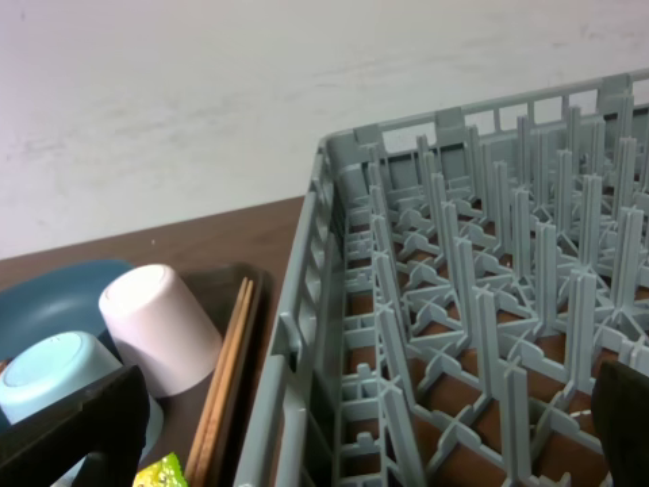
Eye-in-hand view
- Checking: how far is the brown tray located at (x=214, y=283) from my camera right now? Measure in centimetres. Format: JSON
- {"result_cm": 45.6}
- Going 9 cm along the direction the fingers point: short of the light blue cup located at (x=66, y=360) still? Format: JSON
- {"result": true}
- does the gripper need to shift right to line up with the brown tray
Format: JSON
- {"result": false}
